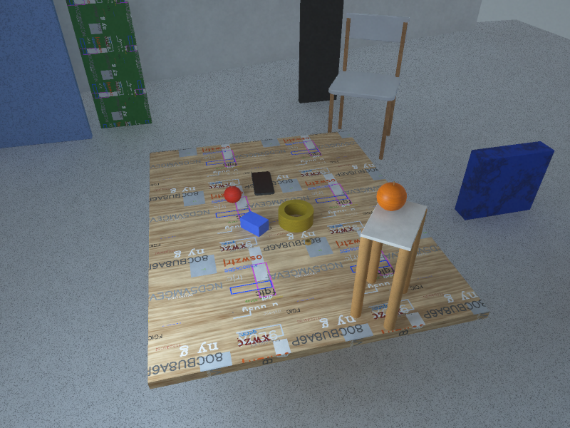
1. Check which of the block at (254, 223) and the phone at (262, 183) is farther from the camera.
phone
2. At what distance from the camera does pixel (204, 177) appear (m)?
1.66
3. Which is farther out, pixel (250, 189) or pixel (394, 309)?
pixel (250, 189)
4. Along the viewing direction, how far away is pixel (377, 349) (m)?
1.82
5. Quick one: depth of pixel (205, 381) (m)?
1.70
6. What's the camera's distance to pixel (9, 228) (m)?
2.46
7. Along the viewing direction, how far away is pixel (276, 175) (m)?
1.67
